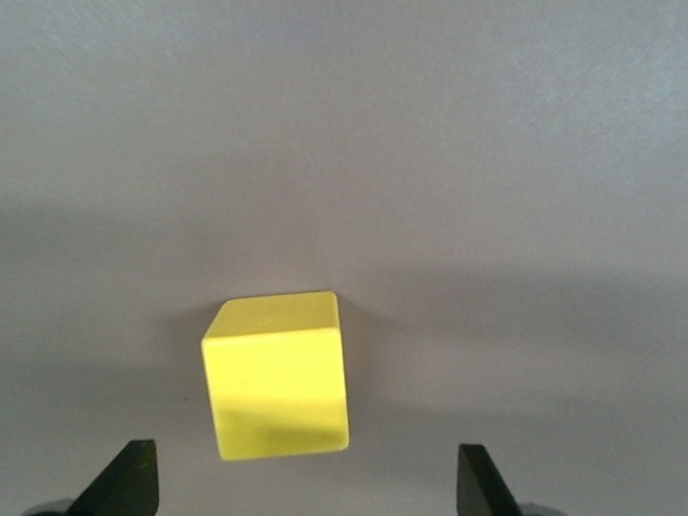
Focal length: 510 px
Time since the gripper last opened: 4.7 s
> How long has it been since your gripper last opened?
4.7 seconds
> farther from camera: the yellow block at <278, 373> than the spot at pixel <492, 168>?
No
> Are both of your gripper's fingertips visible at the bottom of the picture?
Yes, both dark fingertips show at the bottom edge.
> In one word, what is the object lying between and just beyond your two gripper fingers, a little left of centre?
Block
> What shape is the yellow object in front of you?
Roughly a cube
